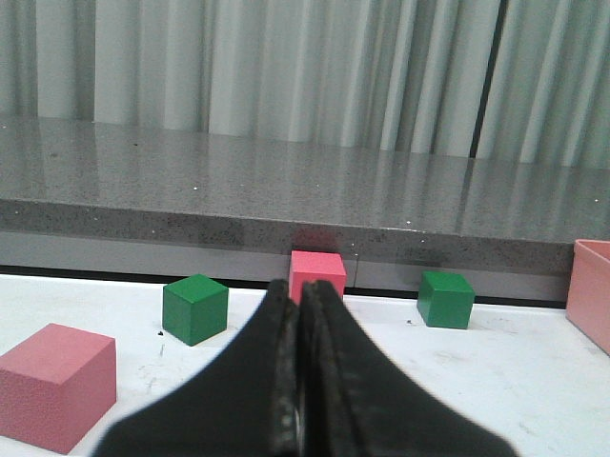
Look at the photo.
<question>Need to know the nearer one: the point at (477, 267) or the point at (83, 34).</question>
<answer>point at (477, 267)</answer>
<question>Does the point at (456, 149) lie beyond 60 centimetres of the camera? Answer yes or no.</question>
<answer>yes</answer>
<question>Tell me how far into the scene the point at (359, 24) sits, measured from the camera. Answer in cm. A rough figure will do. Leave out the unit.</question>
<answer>110</answer>
